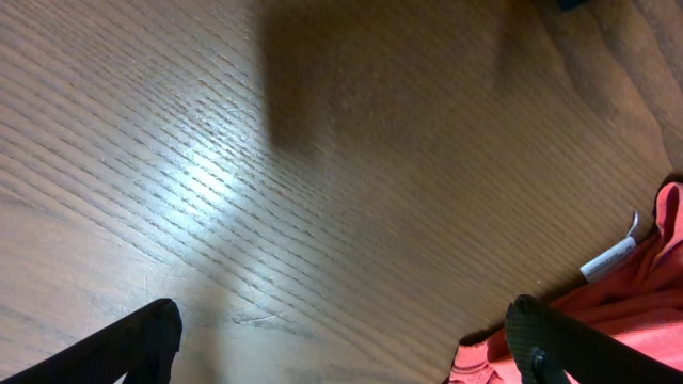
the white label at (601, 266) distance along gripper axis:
0.088 meters
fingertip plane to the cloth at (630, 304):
0.078 meters
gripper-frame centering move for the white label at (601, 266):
right by 0.148 meters, down by 0.052 meters
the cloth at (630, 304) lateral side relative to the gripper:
right
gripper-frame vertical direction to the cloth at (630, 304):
down
